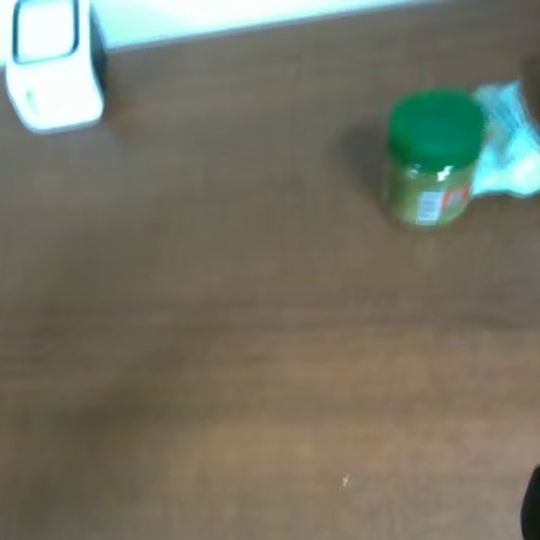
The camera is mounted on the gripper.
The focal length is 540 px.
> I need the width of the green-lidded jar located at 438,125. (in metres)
0.058
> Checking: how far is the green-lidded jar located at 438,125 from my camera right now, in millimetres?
370
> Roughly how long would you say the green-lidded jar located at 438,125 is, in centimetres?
9.9
